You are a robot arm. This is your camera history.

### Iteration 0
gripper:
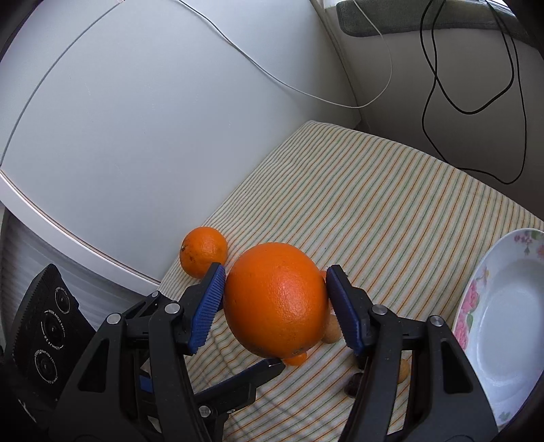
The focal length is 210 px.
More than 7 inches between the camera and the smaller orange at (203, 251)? Yes
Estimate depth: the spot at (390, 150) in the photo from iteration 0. The spot at (390, 150) in the photo from iteration 0 sits about 9 inches away.
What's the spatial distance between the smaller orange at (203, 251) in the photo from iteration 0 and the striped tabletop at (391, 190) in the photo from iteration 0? About 9 inches, straight-line.

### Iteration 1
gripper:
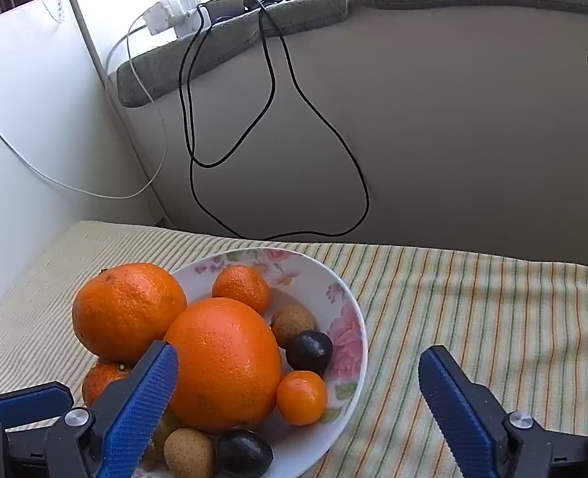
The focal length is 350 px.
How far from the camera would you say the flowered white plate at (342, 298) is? 8 inches or so.
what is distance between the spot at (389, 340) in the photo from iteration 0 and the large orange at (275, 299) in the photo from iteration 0 They're about 2 inches apart.
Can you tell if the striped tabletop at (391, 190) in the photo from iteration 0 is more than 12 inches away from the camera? No
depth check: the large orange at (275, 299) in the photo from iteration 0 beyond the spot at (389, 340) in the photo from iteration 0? Yes
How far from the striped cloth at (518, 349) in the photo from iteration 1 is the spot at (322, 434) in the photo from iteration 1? About 5 inches.
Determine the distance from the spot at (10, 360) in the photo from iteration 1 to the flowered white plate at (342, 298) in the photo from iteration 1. 14 inches
